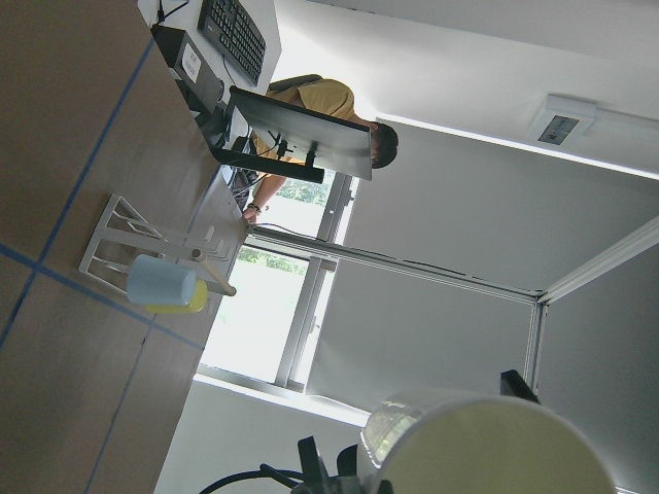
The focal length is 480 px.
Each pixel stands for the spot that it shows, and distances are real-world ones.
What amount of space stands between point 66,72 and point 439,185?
7.892 ft

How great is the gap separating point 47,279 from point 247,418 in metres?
1.985

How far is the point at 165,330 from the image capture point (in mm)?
1092

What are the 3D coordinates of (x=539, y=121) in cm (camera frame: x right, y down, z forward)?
(108.2, -66.2, 247.8)

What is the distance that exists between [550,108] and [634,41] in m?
0.434

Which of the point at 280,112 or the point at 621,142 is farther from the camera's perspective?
the point at 621,142

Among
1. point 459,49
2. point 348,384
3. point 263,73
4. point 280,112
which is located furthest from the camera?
point 348,384

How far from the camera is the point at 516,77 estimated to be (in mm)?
2345

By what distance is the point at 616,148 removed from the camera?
8.546ft

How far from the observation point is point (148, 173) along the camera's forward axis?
85.4cm

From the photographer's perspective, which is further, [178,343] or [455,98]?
[455,98]

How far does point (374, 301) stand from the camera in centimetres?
262.3

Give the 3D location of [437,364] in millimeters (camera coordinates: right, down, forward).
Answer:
(562, 605, 2513)

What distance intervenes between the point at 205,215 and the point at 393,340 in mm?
1646

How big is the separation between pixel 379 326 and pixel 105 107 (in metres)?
2.077

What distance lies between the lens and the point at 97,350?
83.0 cm

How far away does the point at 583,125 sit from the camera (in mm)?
2408

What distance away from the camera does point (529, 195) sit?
2.746 m

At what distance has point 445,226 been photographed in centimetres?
273.3

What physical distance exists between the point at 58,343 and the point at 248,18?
40.08 inches

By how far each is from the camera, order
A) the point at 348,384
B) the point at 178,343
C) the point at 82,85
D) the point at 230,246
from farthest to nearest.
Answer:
the point at 348,384 > the point at 230,246 > the point at 178,343 > the point at 82,85

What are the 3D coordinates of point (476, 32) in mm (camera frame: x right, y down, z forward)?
(651, -969, 2131)

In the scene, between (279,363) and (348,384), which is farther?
(279,363)
